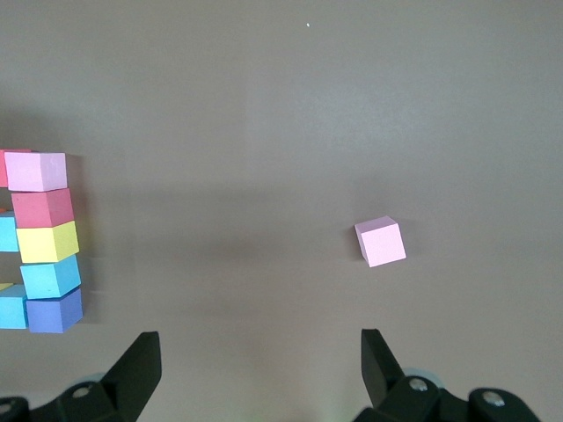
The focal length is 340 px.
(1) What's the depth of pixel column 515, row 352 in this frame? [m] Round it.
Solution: 0.64 meters
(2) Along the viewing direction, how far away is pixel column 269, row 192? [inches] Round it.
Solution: 24 inches
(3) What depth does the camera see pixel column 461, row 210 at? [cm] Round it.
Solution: 59 centimeters
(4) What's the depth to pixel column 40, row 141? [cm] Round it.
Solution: 60 centimeters
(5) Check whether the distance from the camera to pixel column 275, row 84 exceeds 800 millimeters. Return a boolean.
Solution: false
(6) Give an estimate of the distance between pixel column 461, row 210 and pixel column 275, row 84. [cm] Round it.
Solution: 39 centimeters
